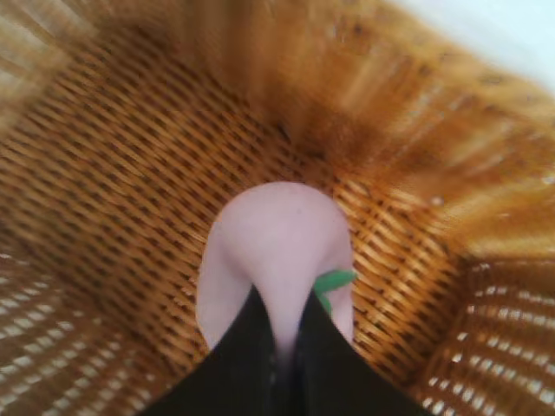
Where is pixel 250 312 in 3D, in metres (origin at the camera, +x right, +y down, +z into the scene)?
(-0.007, 0.025, 0.098)

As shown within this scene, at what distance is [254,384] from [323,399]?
0.011 m

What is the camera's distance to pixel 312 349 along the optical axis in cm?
8.4

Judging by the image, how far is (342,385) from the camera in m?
0.073

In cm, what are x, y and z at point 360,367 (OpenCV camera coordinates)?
(1.4, 3.0, 7.9)

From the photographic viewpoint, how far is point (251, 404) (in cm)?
6.6

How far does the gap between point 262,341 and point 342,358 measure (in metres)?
0.016

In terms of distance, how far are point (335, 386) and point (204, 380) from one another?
21 millimetres

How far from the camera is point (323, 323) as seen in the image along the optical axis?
0.094 meters

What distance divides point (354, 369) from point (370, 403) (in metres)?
0.011

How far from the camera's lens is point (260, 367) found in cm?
7.8

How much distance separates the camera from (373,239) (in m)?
0.192

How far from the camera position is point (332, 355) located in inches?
3.25

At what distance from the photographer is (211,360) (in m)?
0.080

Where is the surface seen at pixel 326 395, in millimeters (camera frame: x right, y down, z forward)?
(7, 31, 69)

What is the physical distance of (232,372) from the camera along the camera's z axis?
7.6 cm
